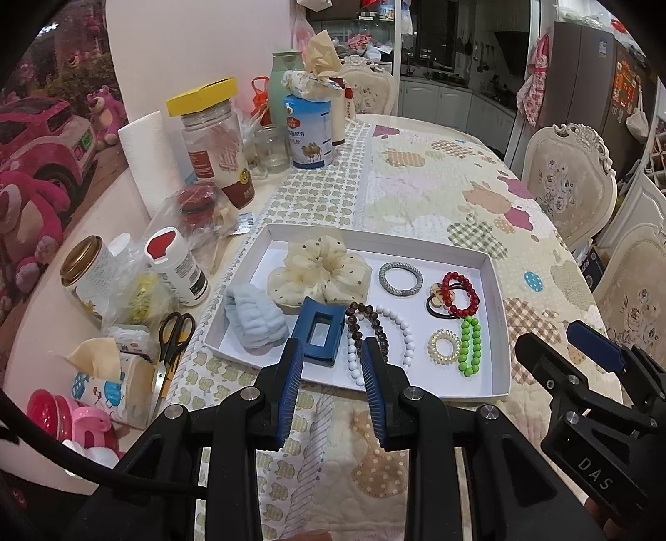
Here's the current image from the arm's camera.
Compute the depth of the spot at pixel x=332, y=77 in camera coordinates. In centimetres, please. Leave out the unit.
49
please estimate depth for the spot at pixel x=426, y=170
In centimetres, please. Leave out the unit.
54
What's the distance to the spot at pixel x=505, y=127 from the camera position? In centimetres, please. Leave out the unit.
174
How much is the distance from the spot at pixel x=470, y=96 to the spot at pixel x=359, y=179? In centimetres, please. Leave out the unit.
323
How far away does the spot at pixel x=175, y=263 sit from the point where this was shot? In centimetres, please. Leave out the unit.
27
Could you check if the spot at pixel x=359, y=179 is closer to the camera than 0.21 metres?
No.
